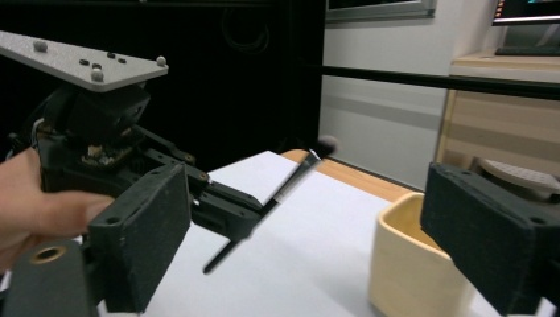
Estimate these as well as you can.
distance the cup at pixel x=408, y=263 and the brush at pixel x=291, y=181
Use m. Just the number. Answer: 0.141
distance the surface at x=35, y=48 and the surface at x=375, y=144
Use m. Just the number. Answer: 1.666
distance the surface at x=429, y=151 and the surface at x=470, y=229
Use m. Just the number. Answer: 1.534
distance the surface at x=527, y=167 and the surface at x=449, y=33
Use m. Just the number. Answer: 0.642
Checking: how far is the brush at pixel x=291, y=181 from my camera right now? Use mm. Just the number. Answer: 184
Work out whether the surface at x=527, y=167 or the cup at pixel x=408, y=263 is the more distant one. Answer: surface at x=527, y=167
